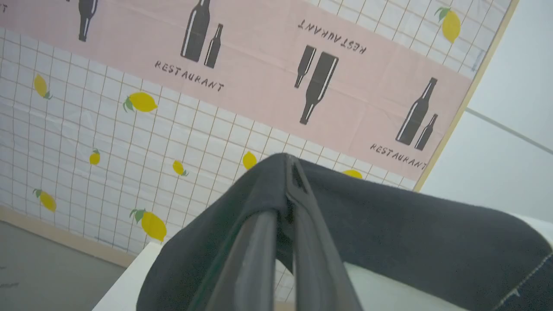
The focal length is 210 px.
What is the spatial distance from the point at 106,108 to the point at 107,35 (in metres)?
0.172

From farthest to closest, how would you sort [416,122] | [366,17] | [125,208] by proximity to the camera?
[125,208] → [416,122] → [366,17]

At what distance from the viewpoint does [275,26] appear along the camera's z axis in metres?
0.481

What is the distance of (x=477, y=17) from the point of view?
0.475 meters

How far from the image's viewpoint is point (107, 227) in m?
0.617

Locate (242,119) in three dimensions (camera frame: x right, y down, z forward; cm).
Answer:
(-8.2, -7.2, 53.4)

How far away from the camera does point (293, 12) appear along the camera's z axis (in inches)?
18.62

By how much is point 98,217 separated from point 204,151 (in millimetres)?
387

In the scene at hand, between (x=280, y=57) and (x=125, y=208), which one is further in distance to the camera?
(x=125, y=208)

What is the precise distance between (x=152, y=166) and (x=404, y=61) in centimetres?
68.6

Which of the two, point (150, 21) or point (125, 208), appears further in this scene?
point (125, 208)

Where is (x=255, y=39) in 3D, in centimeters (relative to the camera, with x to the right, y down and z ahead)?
(-4.4, -25.0, 48.7)

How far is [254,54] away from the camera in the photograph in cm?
49.6

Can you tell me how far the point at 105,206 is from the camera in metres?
0.599

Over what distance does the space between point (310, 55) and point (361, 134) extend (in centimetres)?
23.2

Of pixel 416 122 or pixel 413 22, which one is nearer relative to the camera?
pixel 413 22

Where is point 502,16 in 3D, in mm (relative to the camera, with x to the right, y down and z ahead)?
(545, -317, 475)

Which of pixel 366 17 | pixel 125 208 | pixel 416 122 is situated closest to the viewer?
pixel 366 17

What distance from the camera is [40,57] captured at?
0.494 metres

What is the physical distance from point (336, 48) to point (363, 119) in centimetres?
18.3

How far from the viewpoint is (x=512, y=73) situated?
59.3cm

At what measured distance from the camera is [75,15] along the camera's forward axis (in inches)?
18.53

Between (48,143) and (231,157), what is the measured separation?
0.500m
